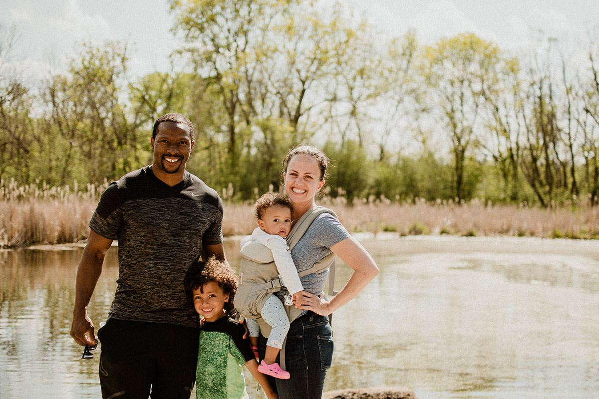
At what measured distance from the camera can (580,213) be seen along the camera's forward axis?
55.1 feet

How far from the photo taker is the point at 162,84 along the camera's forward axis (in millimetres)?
24156

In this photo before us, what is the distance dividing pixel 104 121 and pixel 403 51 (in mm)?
17996

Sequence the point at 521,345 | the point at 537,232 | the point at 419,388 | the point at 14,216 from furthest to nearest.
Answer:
the point at 537,232 → the point at 14,216 → the point at 521,345 → the point at 419,388

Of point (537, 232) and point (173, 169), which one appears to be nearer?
point (173, 169)

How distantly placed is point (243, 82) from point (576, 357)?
22.3 metres

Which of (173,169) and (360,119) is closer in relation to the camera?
(173,169)

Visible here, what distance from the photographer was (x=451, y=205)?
19.3m

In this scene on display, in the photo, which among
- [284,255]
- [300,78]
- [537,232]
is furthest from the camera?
[300,78]

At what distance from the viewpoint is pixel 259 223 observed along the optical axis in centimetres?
238

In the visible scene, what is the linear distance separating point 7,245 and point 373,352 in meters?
8.38

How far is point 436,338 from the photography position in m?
5.34

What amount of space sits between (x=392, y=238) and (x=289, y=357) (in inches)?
538

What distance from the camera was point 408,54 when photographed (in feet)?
99.6

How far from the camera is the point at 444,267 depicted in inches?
394

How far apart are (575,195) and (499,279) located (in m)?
17.2

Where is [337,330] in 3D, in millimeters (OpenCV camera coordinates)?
(428, 1473, 5605)

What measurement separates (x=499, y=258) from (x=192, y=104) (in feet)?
56.6

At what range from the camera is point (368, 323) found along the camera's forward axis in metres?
5.85

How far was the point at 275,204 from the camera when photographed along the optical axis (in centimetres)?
230

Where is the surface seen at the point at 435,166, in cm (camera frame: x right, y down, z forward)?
(769, -188, 2830)

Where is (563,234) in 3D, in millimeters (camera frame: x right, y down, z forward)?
(8127, 1069, 15422)

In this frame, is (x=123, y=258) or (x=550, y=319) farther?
(x=550, y=319)
